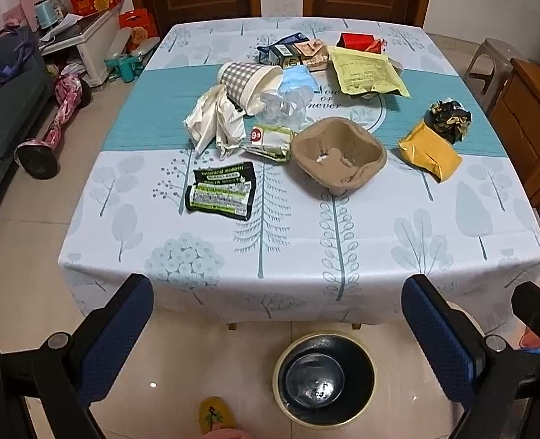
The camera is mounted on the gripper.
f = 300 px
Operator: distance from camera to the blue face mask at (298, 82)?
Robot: That's 0.458 metres.
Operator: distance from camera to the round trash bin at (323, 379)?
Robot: That's 0.810 metres.
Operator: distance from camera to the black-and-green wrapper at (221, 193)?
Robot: That's 0.345 metres.
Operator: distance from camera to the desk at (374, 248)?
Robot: That's 0.322 metres.
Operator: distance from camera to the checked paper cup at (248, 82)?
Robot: That's 0.406 metres.
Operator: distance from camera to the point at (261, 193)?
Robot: That's 0.369 metres.
